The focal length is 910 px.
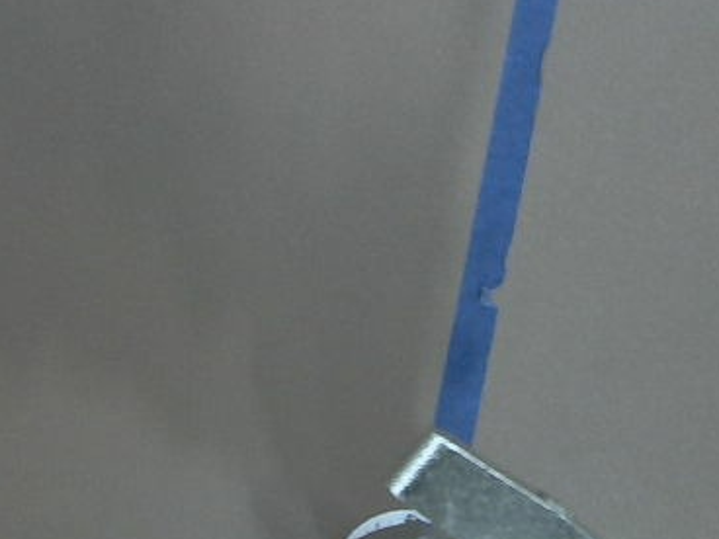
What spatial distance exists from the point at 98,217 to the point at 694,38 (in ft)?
0.48

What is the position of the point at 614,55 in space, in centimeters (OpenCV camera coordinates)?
(6.0, -5.1, 21.1)

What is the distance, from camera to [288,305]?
0.21 meters

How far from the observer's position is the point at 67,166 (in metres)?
0.21

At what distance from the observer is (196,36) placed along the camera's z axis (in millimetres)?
208

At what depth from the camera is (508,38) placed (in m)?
0.21

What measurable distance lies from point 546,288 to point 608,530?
6.0cm

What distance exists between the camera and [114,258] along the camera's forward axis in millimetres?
212

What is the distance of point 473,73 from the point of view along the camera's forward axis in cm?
21.1

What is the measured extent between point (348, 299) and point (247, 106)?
0.168 feet

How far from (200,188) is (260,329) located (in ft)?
0.12

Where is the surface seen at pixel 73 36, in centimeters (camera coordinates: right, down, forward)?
(-6.6, -5.4, 20.7)

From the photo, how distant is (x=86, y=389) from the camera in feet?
0.71

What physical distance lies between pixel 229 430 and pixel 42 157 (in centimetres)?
7.8

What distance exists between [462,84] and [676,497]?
111 millimetres

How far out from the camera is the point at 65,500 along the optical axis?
0.22 meters

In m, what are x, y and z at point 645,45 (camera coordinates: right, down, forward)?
(0.068, -0.053, 0.211)

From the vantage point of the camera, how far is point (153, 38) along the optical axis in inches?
8.17
